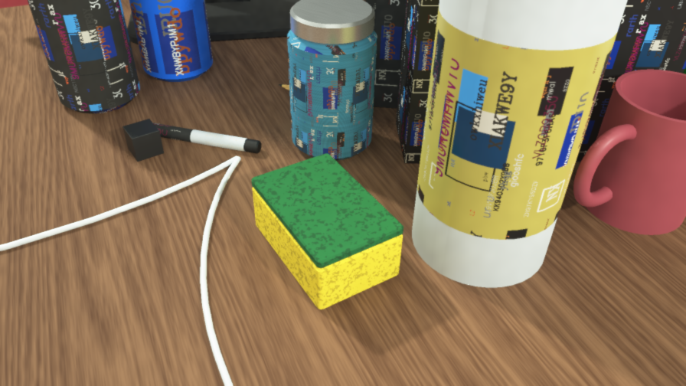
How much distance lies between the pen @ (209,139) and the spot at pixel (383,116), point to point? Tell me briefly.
Around 6.0 in.

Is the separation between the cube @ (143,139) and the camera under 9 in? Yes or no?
No.

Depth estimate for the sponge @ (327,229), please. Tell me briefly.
Maybe 13.2 in.

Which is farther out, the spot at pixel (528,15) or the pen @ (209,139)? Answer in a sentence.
It's the pen @ (209,139).

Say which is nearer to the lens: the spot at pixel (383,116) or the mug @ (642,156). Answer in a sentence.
That would be the mug @ (642,156).

